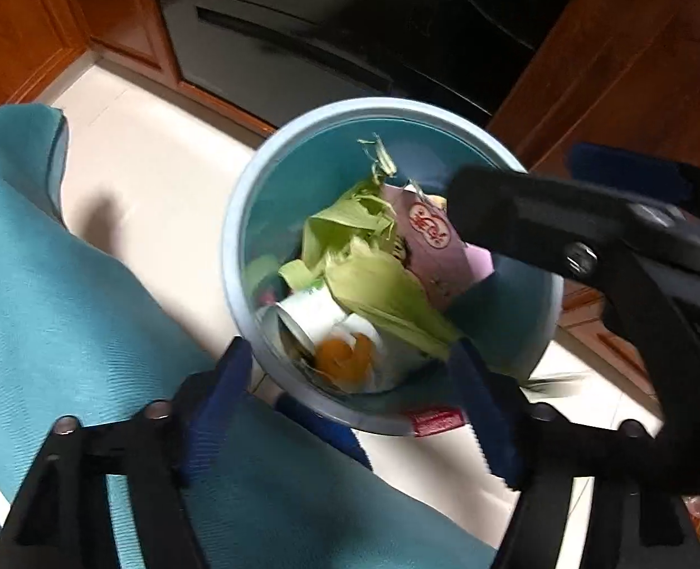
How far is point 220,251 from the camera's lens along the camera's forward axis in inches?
7.42

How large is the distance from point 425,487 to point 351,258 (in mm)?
512

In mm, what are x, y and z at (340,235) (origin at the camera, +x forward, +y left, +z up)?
(300, 8, 43)

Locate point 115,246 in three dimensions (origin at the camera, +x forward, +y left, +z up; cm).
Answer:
(60.5, 50.1, 7.2)

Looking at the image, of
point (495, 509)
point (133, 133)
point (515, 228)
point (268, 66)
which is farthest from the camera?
point (133, 133)

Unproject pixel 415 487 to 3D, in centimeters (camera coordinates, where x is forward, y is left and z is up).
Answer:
(56.2, -12.3, -38.8)

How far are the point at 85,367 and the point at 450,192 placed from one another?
15.5 centimetres

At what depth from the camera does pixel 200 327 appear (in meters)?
0.596

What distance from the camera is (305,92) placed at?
45.2cm

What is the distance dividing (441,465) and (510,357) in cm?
47.3

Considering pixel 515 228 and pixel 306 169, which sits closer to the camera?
pixel 515 228

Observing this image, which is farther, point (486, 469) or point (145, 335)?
point (486, 469)

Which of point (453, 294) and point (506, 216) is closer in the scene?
point (506, 216)

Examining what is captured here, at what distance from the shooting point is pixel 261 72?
0.457 metres

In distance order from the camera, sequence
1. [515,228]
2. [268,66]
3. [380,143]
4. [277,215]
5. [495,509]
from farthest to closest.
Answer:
1. [495,509]
2. [268,66]
3. [277,215]
4. [380,143]
5. [515,228]

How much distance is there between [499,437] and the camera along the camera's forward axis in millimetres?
76

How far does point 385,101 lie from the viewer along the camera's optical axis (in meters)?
0.232

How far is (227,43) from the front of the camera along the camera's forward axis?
425 millimetres

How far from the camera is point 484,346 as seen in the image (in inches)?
10.18

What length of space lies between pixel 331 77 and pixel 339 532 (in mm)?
470

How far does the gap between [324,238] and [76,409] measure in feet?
0.805

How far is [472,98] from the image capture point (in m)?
0.312

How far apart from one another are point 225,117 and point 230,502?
31.64 inches
